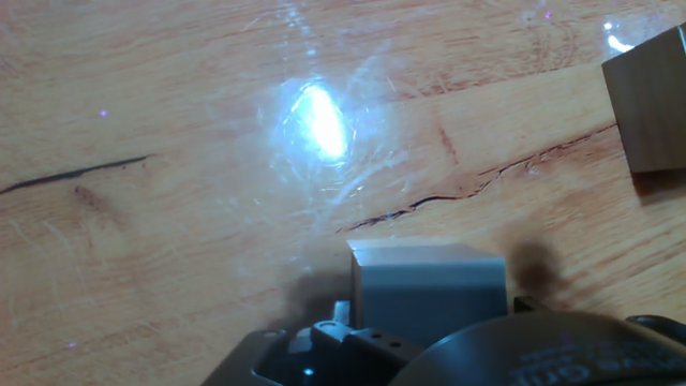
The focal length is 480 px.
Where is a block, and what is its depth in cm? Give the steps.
Position in the image: (646, 71)
Endpoints: (644, 43), (644, 171)
Apparent size = 171 − 43 = 128 px
True size ≈ 6.3 cm
Depth = focal length × true size ÷ apparent size = 480 × 6.3 ÷ 128 = 23.6 cm
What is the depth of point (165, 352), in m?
0.242
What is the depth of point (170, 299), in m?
0.243
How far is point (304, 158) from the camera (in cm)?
24.8
